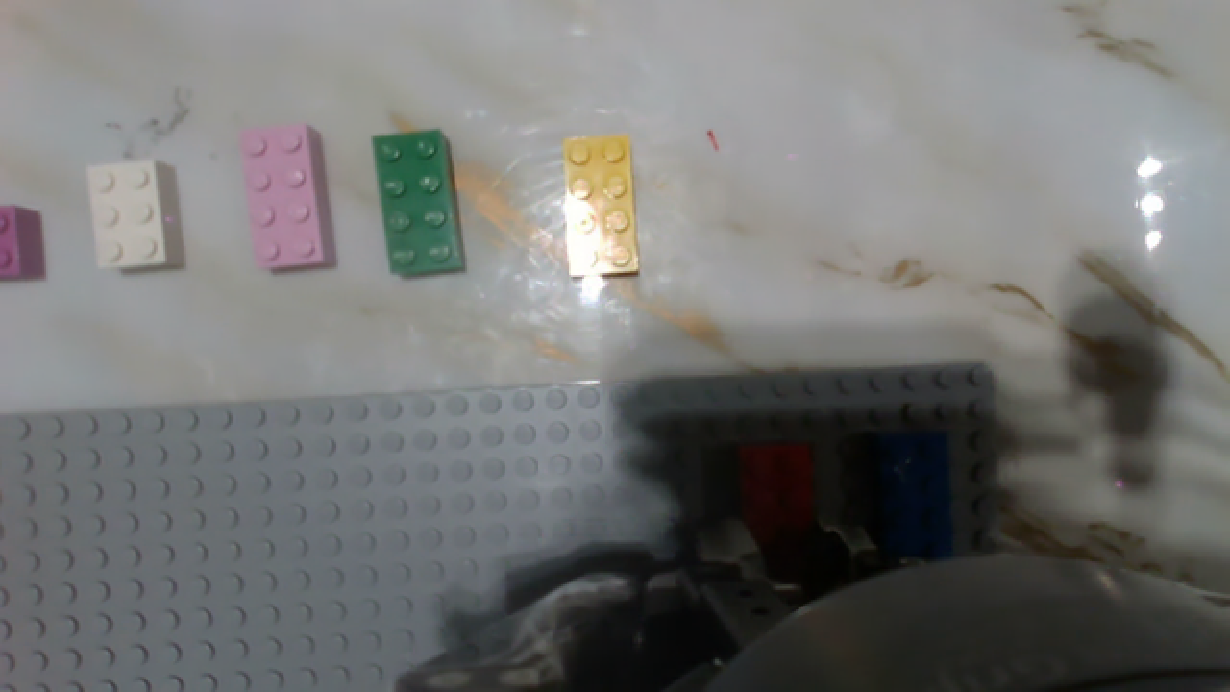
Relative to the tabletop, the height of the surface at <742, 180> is 0.0cm.
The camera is 21.5cm above the tabletop.
